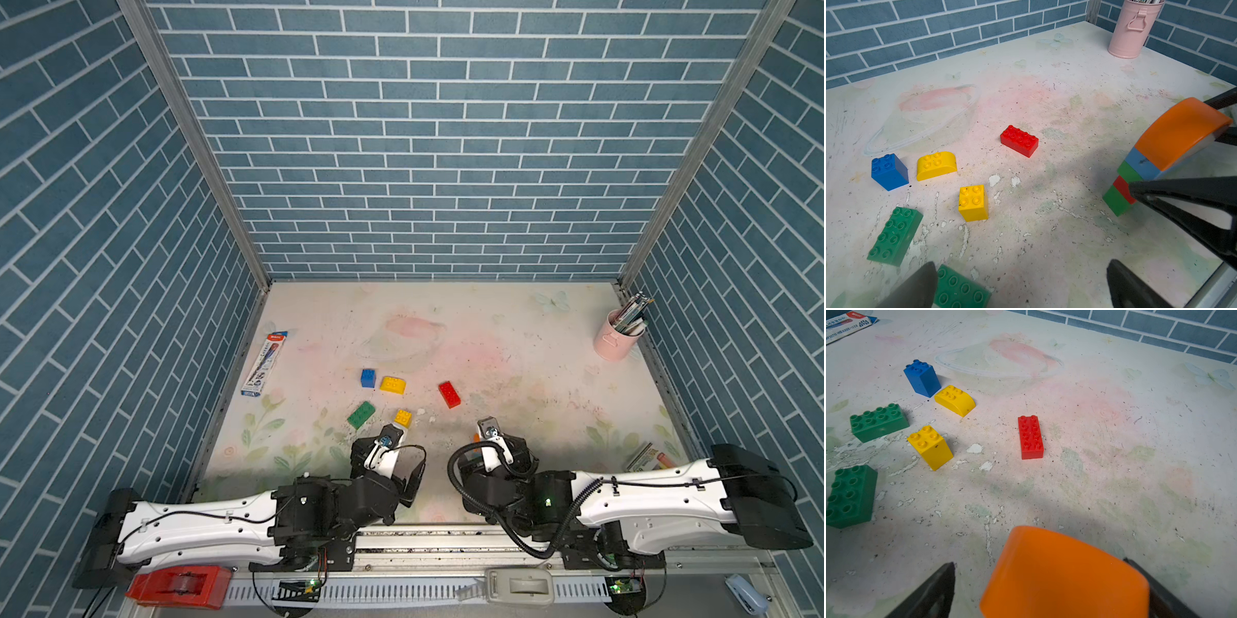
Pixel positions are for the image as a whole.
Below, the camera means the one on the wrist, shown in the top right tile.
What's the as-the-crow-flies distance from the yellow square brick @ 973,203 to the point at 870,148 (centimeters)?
About 26.4 cm, straight-line.

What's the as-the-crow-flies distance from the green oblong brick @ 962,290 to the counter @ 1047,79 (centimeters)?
About 44.6 cm, straight-line.

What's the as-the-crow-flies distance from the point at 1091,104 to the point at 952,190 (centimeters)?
About 33.6 cm, straight-line.

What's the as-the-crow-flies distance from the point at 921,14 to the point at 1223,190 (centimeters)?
About 68.3 cm, straight-line.

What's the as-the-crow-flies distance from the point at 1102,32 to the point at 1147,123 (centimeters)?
About 46.8 cm, straight-line.

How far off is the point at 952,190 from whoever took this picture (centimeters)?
The depth is 26.3 cm.

